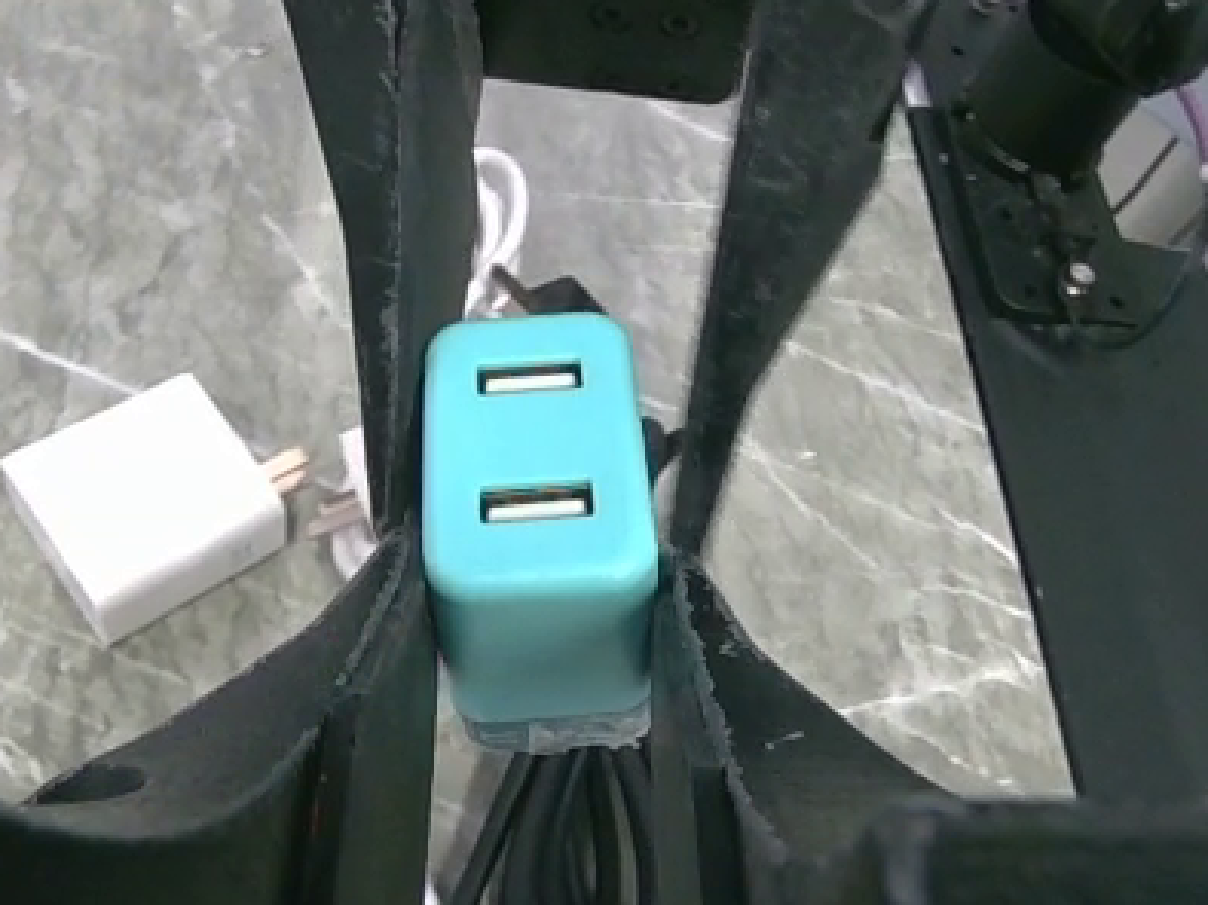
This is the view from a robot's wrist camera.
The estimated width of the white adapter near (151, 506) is 5.7 cm.
